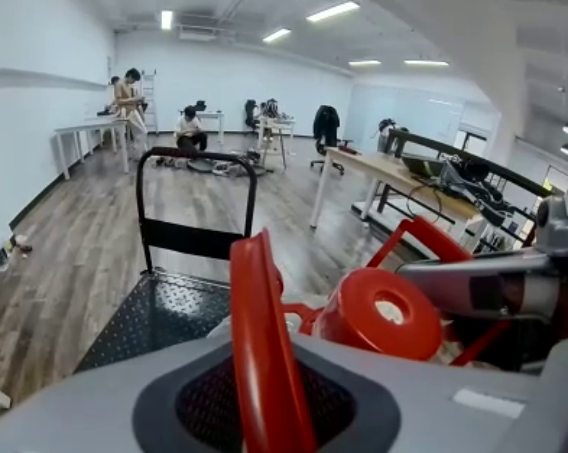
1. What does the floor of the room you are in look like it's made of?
It looks like it is made of wood or wood-look planks.
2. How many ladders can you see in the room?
One ladder
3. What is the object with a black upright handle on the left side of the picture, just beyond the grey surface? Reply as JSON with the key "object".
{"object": "platform cart"}
4. Give me the range from the camera to the cart near (x=168, y=302). Give it in centimetres. Leave out the unit.
87
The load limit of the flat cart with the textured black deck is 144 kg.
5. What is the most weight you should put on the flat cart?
144 kg
